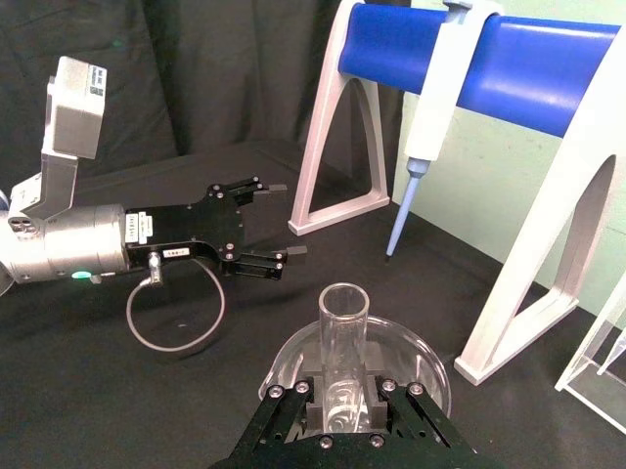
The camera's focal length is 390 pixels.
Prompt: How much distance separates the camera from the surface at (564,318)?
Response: It's roughly 16 inches from the lens.

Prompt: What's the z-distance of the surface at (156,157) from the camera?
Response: Approximately 28 inches.

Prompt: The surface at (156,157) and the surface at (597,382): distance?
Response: Approximately 28 inches.

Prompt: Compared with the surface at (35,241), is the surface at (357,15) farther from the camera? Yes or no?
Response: Yes.

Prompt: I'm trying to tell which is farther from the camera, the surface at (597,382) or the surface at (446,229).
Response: Looks like the surface at (446,229).

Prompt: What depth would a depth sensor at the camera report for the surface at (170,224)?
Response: 13 inches from the camera.

